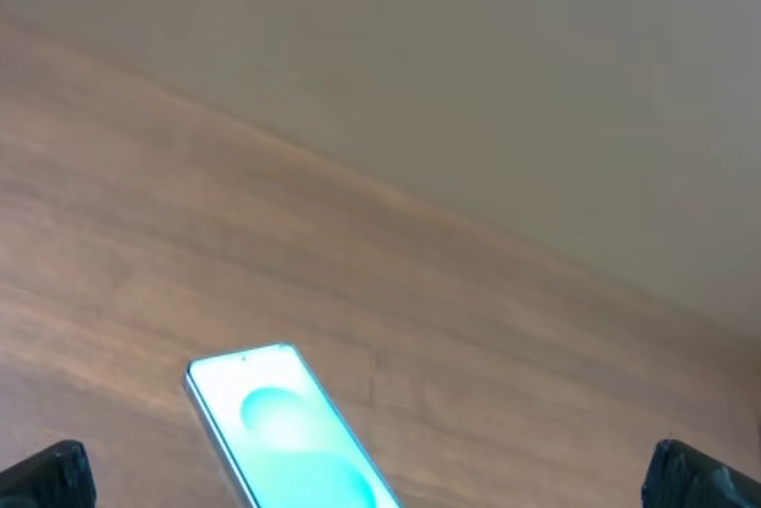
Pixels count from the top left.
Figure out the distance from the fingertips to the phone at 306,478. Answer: The phone at 306,478 sits 193 mm from the gripper's fingertips.
